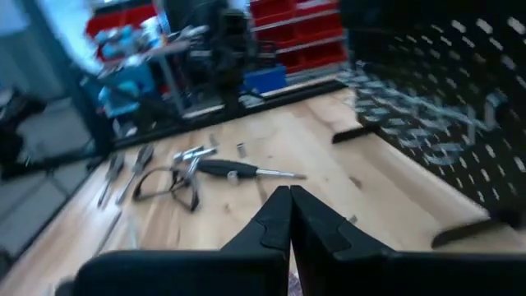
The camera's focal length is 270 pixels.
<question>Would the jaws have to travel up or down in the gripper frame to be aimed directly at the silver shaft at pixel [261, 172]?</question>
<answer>Move the gripper down.</answer>
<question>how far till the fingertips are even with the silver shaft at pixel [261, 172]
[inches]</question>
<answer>Approximately 11.9 in.</answer>
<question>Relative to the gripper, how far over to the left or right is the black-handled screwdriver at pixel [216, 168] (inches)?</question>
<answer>Just about 3.7 in left.</answer>
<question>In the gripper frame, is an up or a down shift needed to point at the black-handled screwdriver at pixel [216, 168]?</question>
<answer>Shift down.</answer>
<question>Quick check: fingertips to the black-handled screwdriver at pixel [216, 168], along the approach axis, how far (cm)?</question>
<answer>About 32.3 cm, forward only.</answer>
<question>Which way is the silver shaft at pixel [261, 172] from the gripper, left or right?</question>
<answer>Left, I think.</answer>
